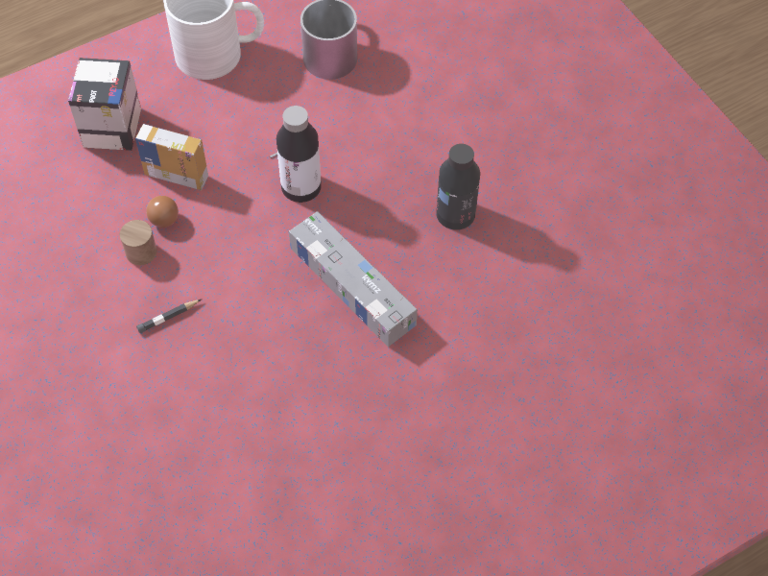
How much distance separates the camera from the ball at (162,211), in feet?
=> 5.2 ft
how far between the ball at (162,211) and the bottle at (458,188)
Use feet.
=> 1.2 ft
Could you estimate how far the mug at (208,39) is from the camera, in feet?
=> 5.5 ft
Less than 10 ft from the camera: is that where the bottle at (458,188) is?
=> Yes
How far back from the lens is the spot at pixel (264,180), in feet?
=> 5.4 ft
Measure how far the spot at pixel (143,68) and the spot at pixel (190,42) are from each other. Use feet.
=> 0.3 ft
Checking: how far is the spot at pixel (334,28) from my camera right now, in feet?
=> 5.8 ft
